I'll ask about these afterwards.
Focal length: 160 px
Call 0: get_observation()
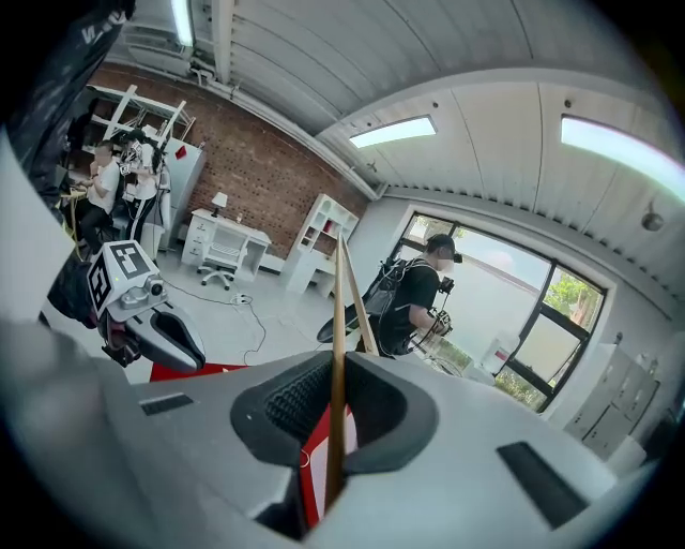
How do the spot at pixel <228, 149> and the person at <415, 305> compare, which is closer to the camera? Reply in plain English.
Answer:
The person at <415, 305>.
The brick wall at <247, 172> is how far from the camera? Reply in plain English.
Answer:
Roughly 2.36 m.
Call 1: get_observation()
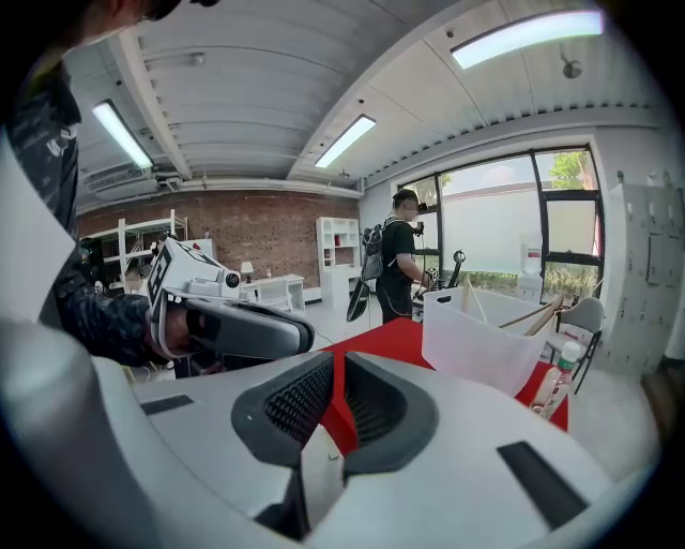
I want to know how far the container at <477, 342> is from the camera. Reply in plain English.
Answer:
0.30 m.
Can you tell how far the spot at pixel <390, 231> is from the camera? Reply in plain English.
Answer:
1.15 m, roughly.
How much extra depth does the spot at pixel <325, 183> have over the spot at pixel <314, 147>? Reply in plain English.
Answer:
Estimated 1.47 m.
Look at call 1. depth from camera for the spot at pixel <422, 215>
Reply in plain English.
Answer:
Close to 3.10 m.
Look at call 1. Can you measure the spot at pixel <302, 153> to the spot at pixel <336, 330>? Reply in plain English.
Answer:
That's roughly 2.82 m.
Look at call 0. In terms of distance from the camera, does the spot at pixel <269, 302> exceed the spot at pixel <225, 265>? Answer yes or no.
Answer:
yes
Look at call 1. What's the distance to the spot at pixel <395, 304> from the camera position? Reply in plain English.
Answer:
Around 1.25 m.
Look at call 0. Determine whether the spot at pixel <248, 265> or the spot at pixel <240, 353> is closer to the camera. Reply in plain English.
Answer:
The spot at pixel <240, 353> is in front.
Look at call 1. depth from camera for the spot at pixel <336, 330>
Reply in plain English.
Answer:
Approximately 2.44 m.
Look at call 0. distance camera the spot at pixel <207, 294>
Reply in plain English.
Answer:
Maybe 1.67 m.
